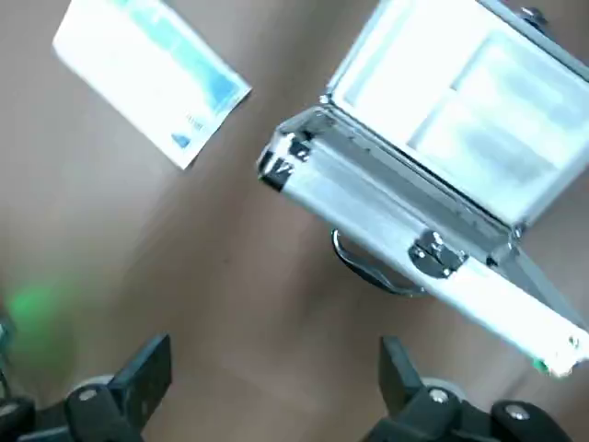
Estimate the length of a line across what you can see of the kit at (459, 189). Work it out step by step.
Physical size ≈ 35.1 cm
Edges: (405, 294), (545, 24)
Apparent size = sqrt((545 - 405)^2 + (294 - 24)^2) = 304 px
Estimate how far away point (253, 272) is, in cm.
53.7
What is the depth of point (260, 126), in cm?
48.2
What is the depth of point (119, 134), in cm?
50.5
